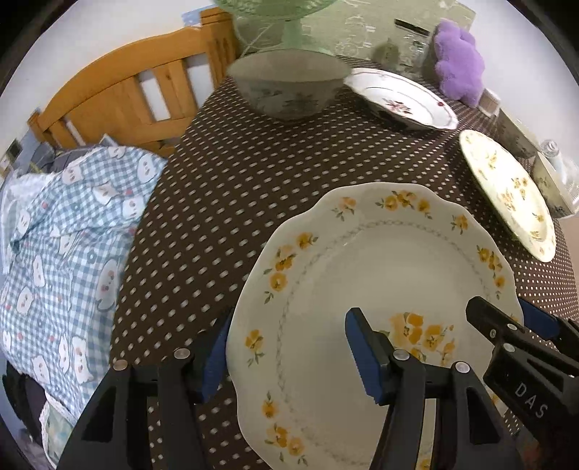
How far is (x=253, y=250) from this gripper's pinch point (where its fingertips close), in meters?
0.050

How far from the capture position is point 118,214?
0.408m

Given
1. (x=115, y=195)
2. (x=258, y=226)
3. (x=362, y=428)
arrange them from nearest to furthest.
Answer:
(x=362, y=428) < (x=258, y=226) < (x=115, y=195)

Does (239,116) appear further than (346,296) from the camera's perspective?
Yes

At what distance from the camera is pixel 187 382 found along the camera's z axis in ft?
0.202

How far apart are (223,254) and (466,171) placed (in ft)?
0.965

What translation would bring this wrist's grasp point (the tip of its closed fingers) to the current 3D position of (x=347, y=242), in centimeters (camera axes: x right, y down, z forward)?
(3.6, -4.0, 0.6)

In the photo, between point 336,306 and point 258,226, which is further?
point 258,226

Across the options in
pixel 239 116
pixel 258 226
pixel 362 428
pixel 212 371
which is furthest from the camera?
pixel 239 116

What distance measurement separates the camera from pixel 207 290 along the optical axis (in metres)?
0.142

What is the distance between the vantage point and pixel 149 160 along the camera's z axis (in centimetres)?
50.9

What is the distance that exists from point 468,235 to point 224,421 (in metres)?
0.217

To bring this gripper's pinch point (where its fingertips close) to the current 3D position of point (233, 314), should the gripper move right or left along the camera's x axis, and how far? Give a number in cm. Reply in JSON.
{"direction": "left", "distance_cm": 2.9}

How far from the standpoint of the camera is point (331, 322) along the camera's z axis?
0.125m

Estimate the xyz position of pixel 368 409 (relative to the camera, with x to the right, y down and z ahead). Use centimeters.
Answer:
(4.7, 9.7, 10.5)

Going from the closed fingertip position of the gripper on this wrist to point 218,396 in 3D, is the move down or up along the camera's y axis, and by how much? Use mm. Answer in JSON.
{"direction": "down", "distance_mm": 57}

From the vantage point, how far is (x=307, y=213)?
12.1cm

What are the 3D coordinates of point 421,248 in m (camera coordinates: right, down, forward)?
(0.094, -0.002, 0.141)

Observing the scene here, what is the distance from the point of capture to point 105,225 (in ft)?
1.269

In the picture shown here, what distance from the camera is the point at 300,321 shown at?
0.121 metres

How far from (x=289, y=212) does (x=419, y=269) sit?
4.18 inches

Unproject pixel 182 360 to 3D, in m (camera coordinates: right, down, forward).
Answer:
(-0.040, 0.040, 0.068)

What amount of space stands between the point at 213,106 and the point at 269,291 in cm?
26.7

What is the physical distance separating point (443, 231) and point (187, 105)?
2.160 ft

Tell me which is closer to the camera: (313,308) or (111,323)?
(313,308)

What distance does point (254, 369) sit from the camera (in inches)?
3.76

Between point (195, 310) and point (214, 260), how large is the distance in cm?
3.8
